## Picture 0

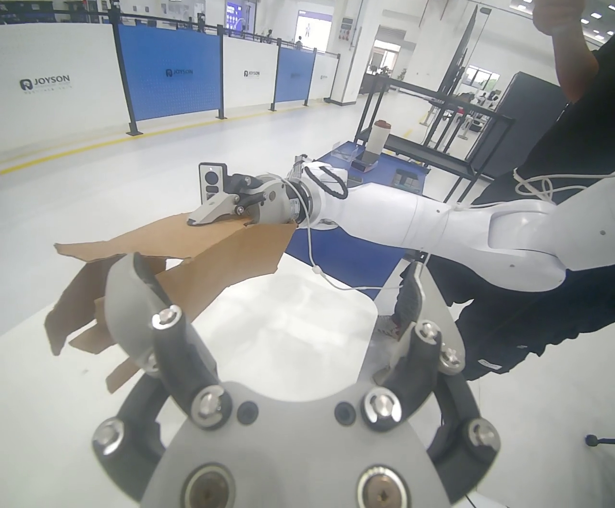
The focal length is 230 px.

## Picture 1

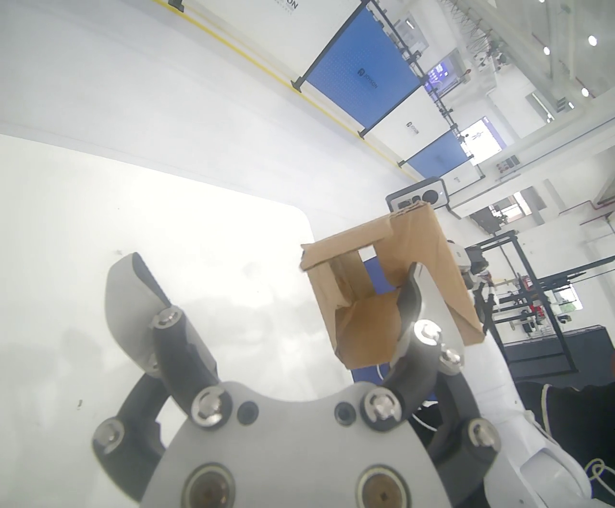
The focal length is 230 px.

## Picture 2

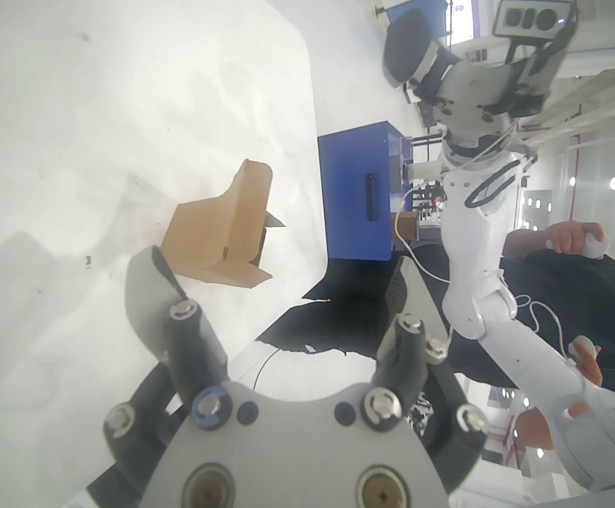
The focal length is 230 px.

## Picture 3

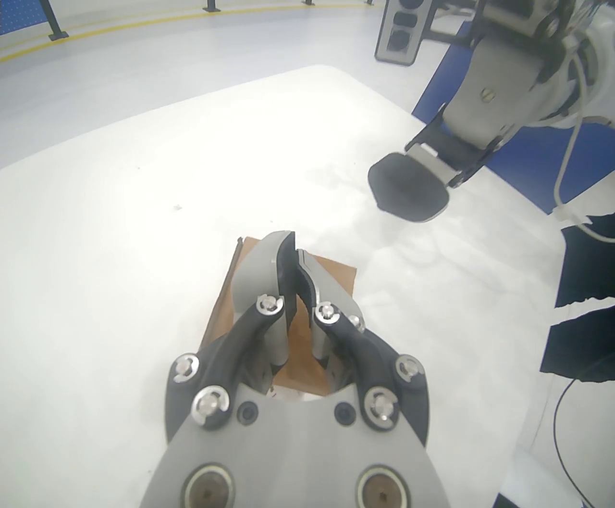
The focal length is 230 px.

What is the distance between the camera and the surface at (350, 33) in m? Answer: 2.50 meters
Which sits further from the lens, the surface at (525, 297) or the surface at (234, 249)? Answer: The surface at (525, 297)
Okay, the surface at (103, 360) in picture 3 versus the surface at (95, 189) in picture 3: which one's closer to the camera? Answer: The surface at (103, 360) in picture 3
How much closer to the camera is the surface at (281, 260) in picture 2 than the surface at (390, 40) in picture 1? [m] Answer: 2.01 meters
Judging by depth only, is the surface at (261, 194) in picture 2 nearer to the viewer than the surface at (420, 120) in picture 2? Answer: Yes
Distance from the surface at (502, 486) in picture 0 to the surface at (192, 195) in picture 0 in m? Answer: 2.63 meters
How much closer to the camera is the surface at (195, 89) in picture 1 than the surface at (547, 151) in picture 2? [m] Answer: 3.34 meters
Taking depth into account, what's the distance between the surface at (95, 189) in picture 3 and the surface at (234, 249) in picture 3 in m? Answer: 0.18 meters
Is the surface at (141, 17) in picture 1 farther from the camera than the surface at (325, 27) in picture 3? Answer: No
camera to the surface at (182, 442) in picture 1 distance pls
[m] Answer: 0.05 meters
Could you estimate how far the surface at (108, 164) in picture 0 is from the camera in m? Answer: 2.12 meters
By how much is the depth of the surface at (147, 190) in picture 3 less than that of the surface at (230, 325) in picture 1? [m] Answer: 0.16 meters
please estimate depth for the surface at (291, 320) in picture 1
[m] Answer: 0.52 meters
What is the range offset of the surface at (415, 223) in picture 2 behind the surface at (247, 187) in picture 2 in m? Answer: 0.60 meters
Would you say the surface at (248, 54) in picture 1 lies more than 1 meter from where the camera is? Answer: Yes
